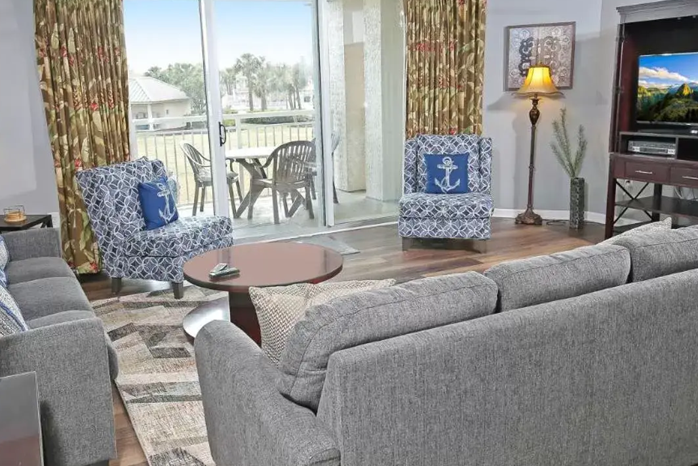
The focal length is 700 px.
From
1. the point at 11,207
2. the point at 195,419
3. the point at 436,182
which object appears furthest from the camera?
the point at 436,182

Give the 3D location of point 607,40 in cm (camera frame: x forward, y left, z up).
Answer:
(658, -230, 171)

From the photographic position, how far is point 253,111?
625cm

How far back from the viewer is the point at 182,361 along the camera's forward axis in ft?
11.9

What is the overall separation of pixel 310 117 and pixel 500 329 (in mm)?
4940

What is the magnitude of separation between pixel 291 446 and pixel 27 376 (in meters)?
0.90

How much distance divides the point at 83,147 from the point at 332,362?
13.8ft

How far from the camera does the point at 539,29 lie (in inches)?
267

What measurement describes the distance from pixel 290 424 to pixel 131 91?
451 cm

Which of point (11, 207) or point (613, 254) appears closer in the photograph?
point (613, 254)

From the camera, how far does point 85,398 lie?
2416 millimetres

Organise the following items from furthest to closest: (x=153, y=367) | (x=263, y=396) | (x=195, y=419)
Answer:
(x=153, y=367)
(x=195, y=419)
(x=263, y=396)

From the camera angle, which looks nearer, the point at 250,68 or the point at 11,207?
the point at 11,207

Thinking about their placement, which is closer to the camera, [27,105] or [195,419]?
[195,419]

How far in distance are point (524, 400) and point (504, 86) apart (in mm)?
5502

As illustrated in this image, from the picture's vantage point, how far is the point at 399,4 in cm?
678

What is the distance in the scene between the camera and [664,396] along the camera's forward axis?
7.39ft

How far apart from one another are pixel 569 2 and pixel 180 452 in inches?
222

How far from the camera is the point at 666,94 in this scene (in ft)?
18.9

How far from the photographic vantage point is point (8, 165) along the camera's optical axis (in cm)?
515

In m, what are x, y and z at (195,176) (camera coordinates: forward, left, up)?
(6.15, 1.35, 0.49)

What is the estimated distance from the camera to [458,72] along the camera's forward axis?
6.89 metres

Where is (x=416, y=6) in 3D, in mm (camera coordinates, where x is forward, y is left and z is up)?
(6575, -598, 2036)
